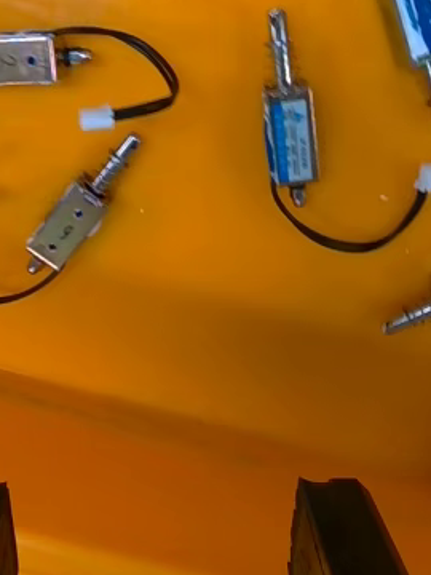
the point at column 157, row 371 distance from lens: 0.245 metres.
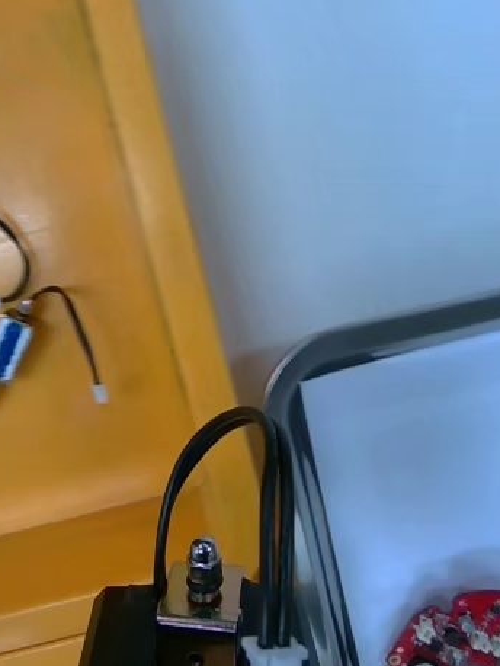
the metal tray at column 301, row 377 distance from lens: 0.249 metres.
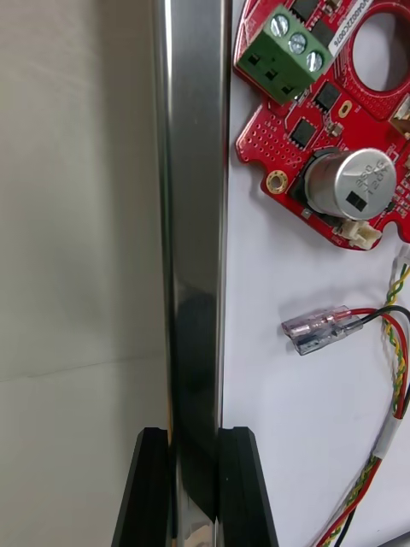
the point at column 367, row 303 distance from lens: 0.144 metres.
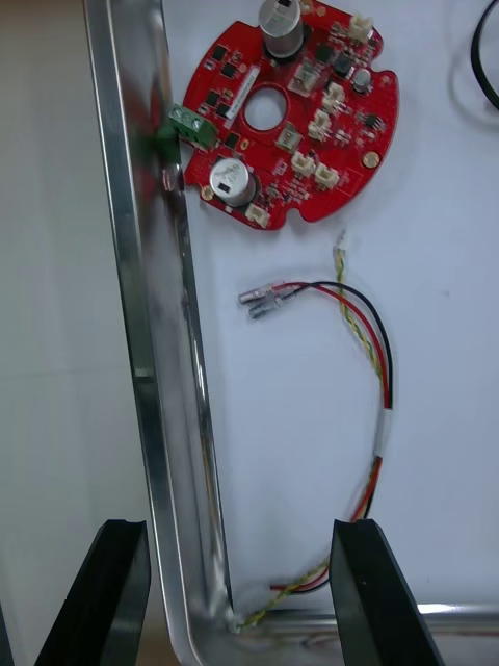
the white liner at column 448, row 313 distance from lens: 0.183 metres.
